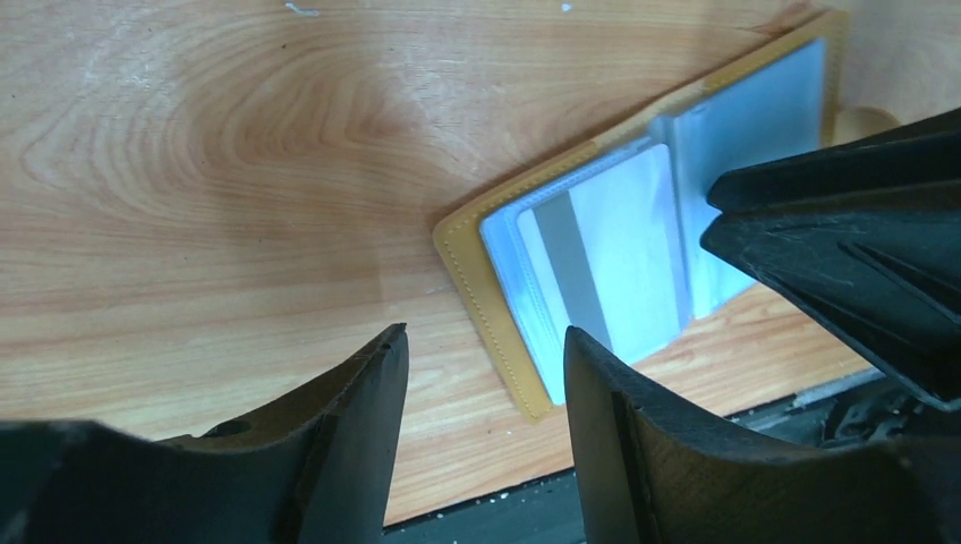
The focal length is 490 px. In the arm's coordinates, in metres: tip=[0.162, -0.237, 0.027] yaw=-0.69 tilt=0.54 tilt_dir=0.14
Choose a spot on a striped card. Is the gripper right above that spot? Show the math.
Striped card: pixel (601, 261)
Going straight down, the gripper lands at: (460, 299)
Offset right in the picture ≈ 0.050 m
Offset up in the picture ≈ 0.010 m
Picture right, in the arm's axes = (cos(yaw), sin(yaw)) = (cos(-0.69), sin(-0.69)) = (0.771, -0.637)
Picture up, in the arm's axes = (-sin(yaw), cos(yaw)) = (0.637, 0.771)
Move = offset right × picture right + offset up × picture up = 0.050 × (0.771, -0.637) + 0.010 × (0.637, 0.771) = (0.045, -0.024) m
Goal = tip + move = (0.162, -0.237) + (0.045, -0.024) = (0.207, -0.261) m
Distance to move = √(0.045² + (-0.024)²) = 0.051 m
Lined up (within 0.02 m)? 0.051 ≥ 0.02, so no
